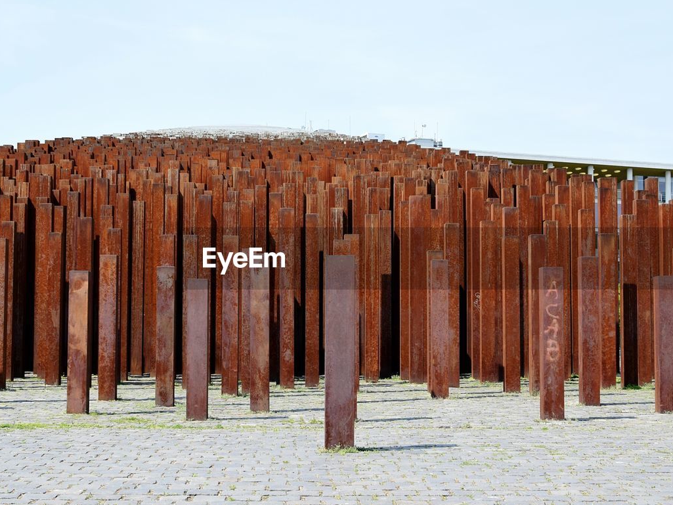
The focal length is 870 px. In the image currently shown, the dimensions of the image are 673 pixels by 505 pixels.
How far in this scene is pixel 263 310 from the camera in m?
7.57

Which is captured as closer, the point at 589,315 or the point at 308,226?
the point at 589,315

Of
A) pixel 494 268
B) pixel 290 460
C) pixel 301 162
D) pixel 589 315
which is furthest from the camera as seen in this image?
pixel 301 162

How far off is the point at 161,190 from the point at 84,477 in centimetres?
592

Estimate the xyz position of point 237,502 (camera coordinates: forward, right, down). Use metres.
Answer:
(4.52, -0.52, 1.30)

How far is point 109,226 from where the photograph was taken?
10.3 meters

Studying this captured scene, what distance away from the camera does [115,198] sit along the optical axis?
1130cm

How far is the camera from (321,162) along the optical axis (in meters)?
14.6

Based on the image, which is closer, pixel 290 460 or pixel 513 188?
pixel 290 460

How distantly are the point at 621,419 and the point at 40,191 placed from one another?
7973mm

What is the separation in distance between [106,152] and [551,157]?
41108 millimetres

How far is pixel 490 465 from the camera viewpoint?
18.0 ft

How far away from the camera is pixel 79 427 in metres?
6.90

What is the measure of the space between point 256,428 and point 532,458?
2.24m

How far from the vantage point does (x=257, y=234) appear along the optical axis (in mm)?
10391

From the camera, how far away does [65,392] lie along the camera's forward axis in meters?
9.22

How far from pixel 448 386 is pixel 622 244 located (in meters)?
2.79

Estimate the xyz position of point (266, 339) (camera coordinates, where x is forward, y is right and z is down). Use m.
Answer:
(7.62, -0.62, 0.76)

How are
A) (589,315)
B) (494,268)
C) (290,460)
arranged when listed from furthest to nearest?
(494,268), (589,315), (290,460)

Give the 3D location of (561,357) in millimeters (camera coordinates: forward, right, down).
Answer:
(7442, 1903, 889)

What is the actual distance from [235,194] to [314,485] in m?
6.12

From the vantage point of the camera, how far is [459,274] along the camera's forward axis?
403 inches

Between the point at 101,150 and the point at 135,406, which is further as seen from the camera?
the point at 101,150
